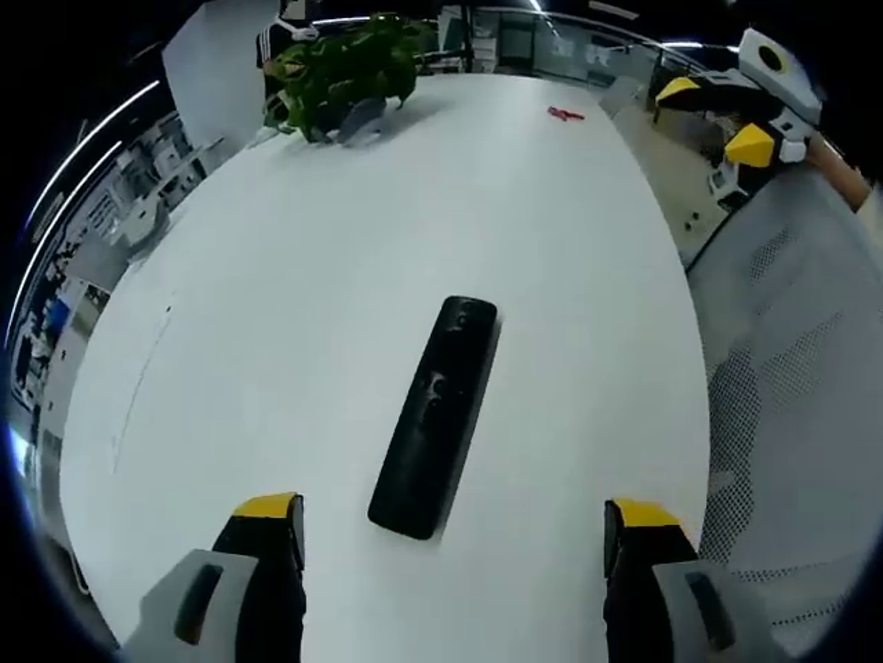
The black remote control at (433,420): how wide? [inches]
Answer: 1.5 inches
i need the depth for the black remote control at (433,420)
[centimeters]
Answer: 16.1 centimeters
